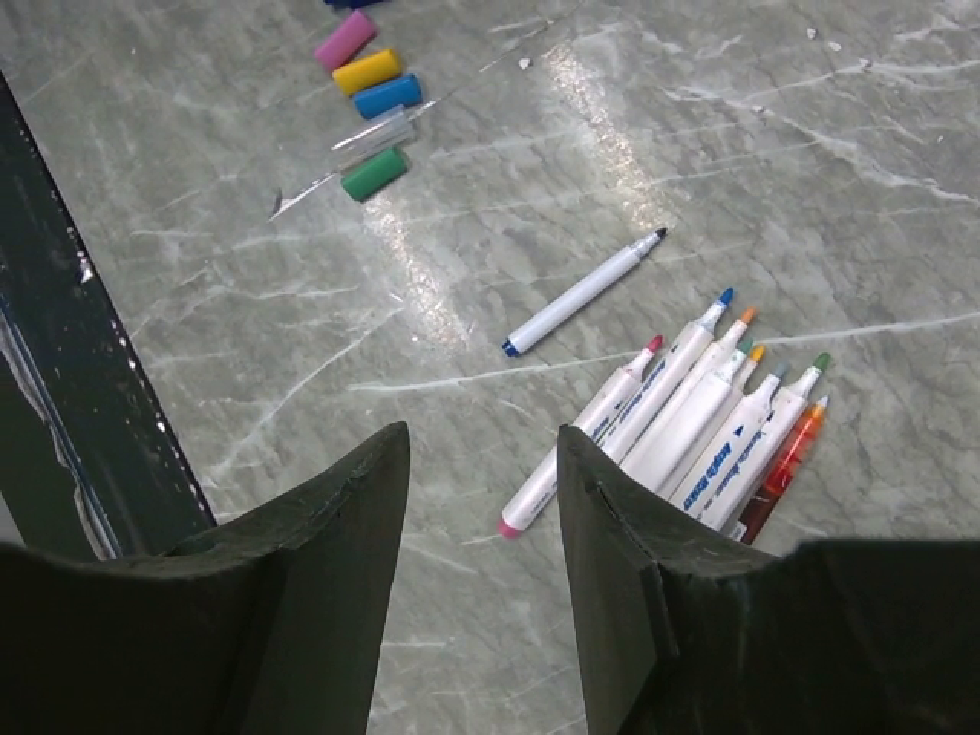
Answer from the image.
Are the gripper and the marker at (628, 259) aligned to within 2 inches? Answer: No.
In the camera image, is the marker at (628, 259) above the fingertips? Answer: Yes.
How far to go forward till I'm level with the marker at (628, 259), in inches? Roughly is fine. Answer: 5
